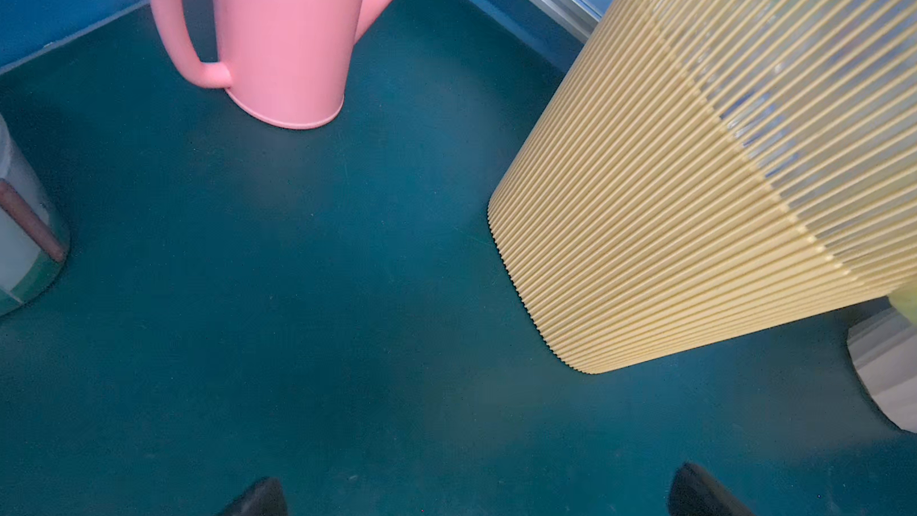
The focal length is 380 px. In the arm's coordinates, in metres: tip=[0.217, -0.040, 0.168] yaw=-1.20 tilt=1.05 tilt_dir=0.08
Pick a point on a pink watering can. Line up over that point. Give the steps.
Pink watering can: pixel (287, 12)
Spot straight below the gripper: (339, 499)
Gap right in the image: about -0.085 m
Gap up in the image: about 0.244 m
Image right, in the arm's axes = (cos(yaw), sin(yaw)) = (cos(-1.20), sin(-1.20)) = (0.362, -0.932)
Image up, in the arm's axes = (-sin(yaw), cos(yaw)) = (0.932, 0.362)
Move = gap right * image right + gap up * image up = -0.085 * (0.362, -0.932) + 0.244 * (0.932, 0.362) = (0.197, 0.168) m
New position = tip + move = (0.217, -0.040) + (0.197, 0.168) = (0.414, 0.128) m
Length of the move = sqrt(0.197^2 + 0.168^2) = 0.259 m
Lined up before moving (within 0.02 m)? 0.259 >= 0.02, so no
